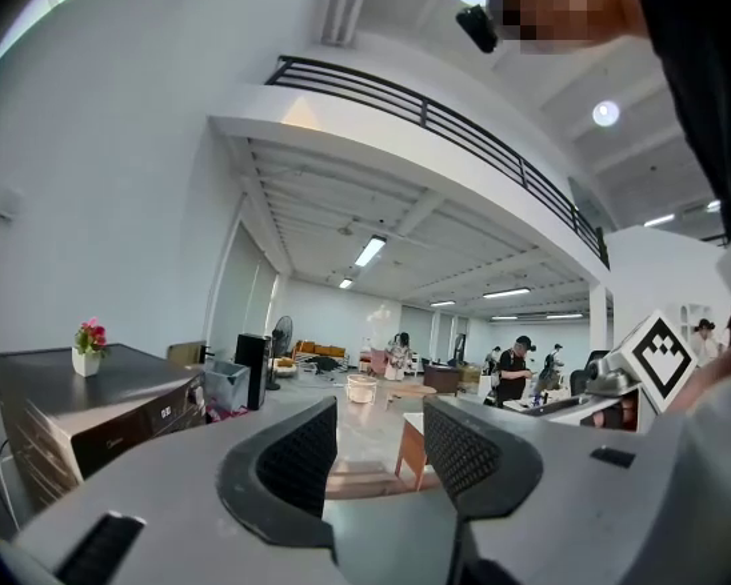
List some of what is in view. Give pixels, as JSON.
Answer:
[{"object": "machine", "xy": [95, 412]}]

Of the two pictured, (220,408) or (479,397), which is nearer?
(220,408)

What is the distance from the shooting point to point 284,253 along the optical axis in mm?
4658

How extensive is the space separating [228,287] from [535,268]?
518.1cm

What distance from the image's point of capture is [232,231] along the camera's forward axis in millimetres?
2084

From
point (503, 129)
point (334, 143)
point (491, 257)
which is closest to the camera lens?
point (334, 143)

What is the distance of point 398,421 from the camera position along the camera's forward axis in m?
2.901

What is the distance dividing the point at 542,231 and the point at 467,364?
5.566 metres

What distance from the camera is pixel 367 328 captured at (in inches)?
242.81

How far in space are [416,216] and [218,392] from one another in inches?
104.47

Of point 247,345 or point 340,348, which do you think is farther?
point 340,348

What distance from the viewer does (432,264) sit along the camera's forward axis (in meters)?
3.891

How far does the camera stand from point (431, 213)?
2.314m

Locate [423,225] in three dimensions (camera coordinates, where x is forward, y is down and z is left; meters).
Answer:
(2.629, -0.928, -0.788)

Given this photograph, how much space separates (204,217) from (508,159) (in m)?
3.469

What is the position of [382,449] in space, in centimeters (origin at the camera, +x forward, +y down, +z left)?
(198.2, 185.9, -16.9)

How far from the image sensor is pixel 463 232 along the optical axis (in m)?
2.547

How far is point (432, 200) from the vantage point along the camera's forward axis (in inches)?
71.17
